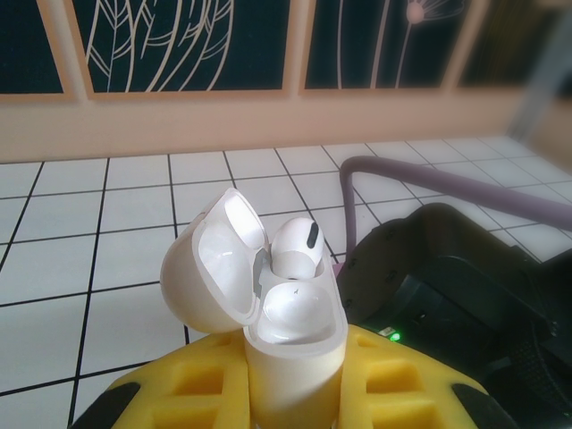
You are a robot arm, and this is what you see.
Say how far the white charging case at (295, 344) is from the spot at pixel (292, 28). About 607 millimetres.
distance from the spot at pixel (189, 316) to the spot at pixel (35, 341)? About 370 millimetres.
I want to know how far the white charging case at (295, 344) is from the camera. About 72 millimetres.
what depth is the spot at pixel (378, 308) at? About 139 millimetres.
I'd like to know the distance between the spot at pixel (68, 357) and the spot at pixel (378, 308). About 328 millimetres.
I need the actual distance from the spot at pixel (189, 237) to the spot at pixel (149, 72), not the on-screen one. About 569 millimetres.
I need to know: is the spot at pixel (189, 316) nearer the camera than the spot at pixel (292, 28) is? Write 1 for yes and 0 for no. 1
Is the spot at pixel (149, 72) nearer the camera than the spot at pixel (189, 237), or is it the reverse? The spot at pixel (189, 237).
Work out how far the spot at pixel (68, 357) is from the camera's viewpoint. About 334 millimetres.
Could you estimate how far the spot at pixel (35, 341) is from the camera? About 343 millimetres.
